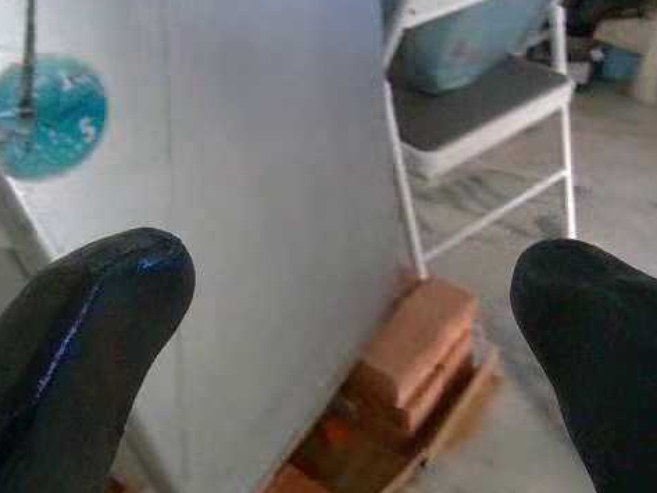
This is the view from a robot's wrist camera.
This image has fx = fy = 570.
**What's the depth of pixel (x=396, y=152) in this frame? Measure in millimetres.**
~858 mm

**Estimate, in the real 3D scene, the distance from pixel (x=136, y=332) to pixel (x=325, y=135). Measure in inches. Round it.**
~20 in

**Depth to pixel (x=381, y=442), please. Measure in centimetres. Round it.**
~89 cm

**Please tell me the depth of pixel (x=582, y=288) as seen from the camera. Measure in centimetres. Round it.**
~8 cm

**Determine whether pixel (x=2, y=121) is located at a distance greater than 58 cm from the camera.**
No

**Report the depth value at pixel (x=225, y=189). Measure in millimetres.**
~461 mm

